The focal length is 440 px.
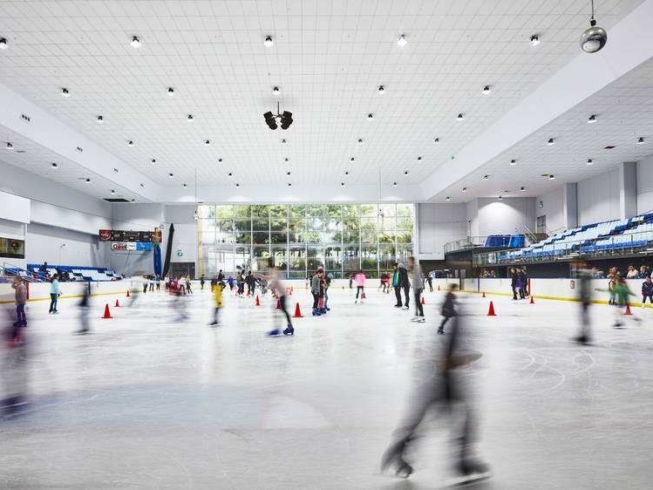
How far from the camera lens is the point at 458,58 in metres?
14.1

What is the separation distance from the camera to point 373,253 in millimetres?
37286

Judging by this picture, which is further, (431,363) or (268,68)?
(268,68)

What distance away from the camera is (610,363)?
5.57 m

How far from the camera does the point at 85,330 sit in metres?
9.20

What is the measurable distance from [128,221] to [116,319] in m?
26.8

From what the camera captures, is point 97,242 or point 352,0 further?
point 97,242

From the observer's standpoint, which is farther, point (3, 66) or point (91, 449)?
point (3, 66)

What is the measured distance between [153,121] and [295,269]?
19597mm

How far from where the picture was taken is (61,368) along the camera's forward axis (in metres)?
5.51

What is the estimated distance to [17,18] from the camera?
11.6 m

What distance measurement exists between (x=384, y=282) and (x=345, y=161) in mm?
7940

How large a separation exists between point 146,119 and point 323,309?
42.4 ft

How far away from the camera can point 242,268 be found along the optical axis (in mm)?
36617

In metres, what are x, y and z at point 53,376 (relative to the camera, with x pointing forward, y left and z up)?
(5.07, 3.17, -1.52)

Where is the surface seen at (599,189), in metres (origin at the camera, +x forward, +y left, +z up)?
(26.72, -16.64, 3.38)

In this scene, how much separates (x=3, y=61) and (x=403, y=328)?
14887mm

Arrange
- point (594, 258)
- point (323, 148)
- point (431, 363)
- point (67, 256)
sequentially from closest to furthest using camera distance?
point (431, 363)
point (594, 258)
point (323, 148)
point (67, 256)

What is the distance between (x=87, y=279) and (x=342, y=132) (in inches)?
734

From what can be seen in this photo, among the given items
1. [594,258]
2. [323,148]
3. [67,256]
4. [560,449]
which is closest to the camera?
[560,449]

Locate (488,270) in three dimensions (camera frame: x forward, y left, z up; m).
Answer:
(30.92, -11.44, -1.82)

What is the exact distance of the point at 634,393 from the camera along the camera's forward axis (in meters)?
4.18

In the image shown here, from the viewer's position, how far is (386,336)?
796cm
